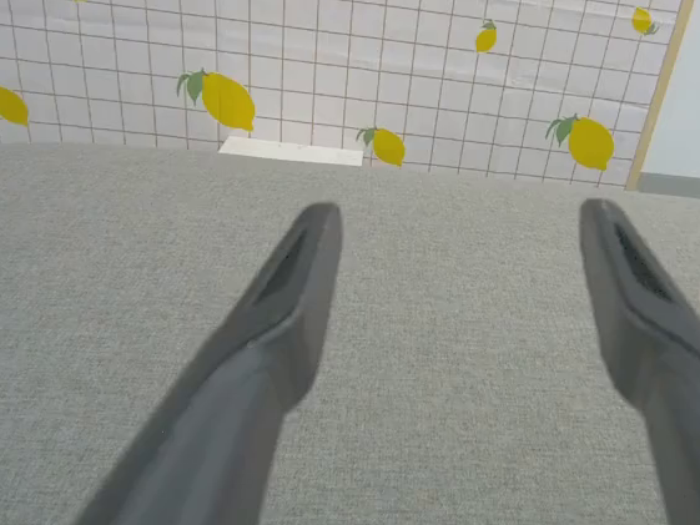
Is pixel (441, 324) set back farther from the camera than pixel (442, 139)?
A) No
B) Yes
A
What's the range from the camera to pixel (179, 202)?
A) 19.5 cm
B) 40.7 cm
B
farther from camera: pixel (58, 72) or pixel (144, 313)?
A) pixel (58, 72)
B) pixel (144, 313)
A
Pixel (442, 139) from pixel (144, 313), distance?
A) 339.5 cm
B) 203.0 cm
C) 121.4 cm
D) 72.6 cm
D
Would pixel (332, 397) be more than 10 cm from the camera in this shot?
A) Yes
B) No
A
